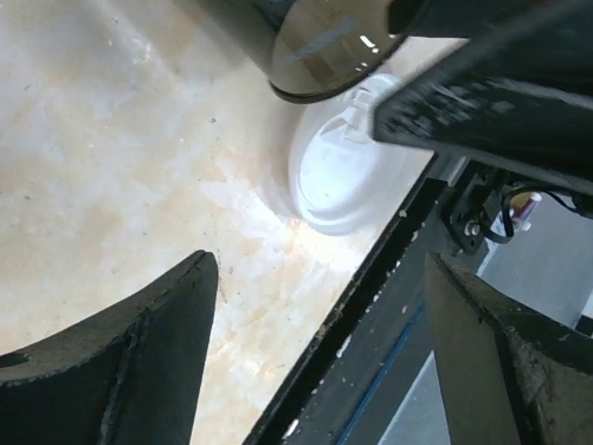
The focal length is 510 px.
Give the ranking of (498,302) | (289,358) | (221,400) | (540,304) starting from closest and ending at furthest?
(498,302), (221,400), (289,358), (540,304)

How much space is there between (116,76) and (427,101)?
0.402 ft

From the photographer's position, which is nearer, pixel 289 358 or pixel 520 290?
pixel 289 358

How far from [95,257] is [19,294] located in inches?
1.18

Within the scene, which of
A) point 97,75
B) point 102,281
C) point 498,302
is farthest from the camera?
point 102,281

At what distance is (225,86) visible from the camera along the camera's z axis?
8.97 inches

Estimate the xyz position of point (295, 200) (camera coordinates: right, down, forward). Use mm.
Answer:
(0, -12, 280)

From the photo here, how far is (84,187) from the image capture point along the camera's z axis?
0.200 metres

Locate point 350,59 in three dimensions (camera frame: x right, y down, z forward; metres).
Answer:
(0.018, -0.055, 0.169)

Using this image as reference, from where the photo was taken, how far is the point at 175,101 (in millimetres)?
214

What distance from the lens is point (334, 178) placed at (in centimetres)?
29.7

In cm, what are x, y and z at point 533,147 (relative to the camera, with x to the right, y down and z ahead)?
(6.4, -2.0, 13.4)

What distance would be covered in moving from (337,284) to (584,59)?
234 mm

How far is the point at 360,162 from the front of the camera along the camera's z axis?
0.308 meters

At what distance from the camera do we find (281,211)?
0.277 meters

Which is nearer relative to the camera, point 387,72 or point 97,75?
point 97,75

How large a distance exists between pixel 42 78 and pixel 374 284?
0.251 m

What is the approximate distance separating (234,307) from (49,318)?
0.094 metres

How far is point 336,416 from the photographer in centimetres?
37.8

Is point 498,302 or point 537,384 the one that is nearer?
point 537,384

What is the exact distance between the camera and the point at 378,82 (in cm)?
28.8

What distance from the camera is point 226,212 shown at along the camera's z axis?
0.251 m

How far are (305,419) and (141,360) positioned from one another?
0.286 meters
